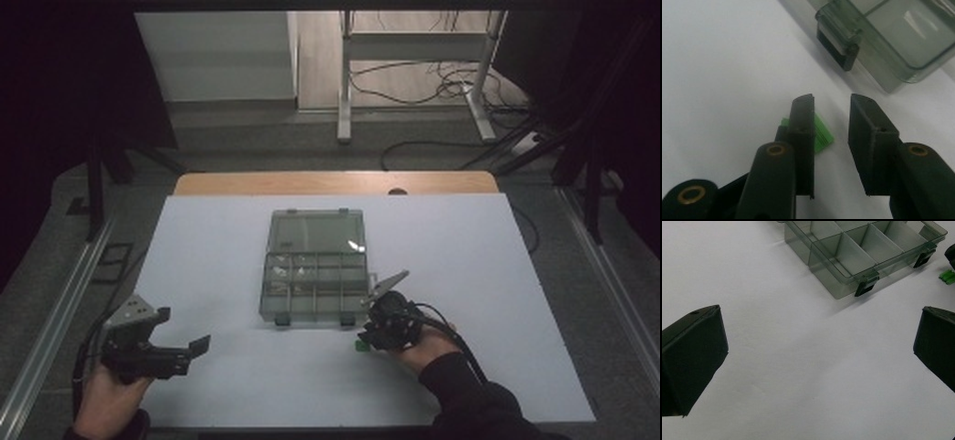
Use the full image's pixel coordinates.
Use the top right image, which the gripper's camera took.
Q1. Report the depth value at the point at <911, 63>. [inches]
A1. Close to 5.0 in.

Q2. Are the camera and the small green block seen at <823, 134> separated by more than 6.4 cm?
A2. Yes.

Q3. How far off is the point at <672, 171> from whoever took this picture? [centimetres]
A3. Looks like 13.1 cm.

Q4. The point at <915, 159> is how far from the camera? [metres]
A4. It's roughly 0.066 m from the lens.

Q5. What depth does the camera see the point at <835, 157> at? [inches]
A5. The camera is 4.8 in from the point at <835, 157>.

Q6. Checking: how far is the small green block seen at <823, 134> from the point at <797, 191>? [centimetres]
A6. Around 4.6 cm.

